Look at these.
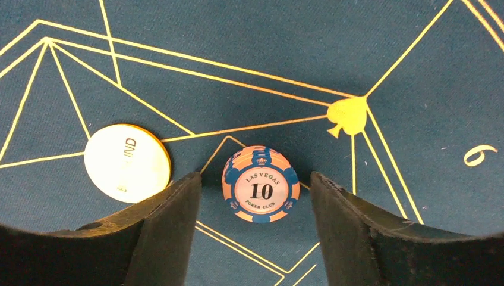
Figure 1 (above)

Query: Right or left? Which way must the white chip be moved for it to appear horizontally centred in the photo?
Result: right
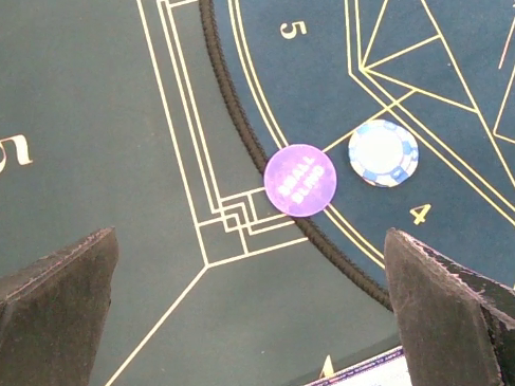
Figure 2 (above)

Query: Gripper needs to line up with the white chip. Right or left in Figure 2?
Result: right
